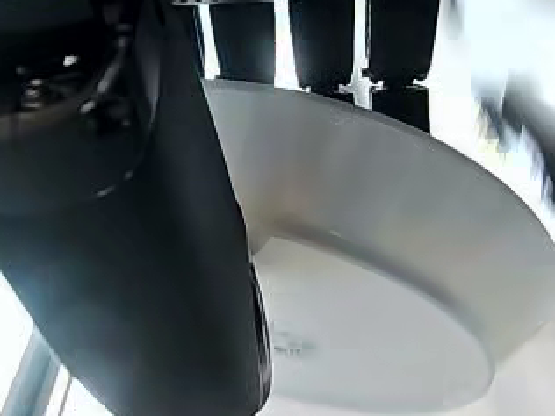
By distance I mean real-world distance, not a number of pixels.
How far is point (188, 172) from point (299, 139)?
56 mm

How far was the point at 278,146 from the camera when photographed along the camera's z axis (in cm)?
11.6

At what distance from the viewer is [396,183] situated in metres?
0.114

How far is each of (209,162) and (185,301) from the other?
1.8cm

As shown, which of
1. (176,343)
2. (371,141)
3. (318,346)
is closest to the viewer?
(176,343)

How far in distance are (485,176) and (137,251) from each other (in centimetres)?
8.1

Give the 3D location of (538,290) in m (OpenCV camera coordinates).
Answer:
(0.066, 0.020, 0.143)

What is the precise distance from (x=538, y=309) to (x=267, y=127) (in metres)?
0.091

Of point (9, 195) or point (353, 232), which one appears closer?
point (9, 195)

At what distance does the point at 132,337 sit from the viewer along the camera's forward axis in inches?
2.77

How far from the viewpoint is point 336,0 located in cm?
11.4

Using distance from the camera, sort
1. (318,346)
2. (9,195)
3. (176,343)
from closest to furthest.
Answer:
(9,195) → (176,343) → (318,346)

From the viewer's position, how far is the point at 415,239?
0.395 ft

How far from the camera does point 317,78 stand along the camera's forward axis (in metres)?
0.131

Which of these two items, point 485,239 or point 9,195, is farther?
point 485,239

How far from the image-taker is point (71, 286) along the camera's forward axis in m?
0.062

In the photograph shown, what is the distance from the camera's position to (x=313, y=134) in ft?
0.372

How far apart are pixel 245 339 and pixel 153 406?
0.65 inches

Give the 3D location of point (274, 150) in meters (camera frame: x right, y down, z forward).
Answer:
(-0.001, -0.013, 0.116)

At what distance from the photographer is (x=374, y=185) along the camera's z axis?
0.114m

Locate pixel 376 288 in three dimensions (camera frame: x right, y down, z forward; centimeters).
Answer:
(2.3, 1.9, 13.0)

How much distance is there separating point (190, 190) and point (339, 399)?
0.568 feet

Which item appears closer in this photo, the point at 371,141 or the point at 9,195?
the point at 9,195
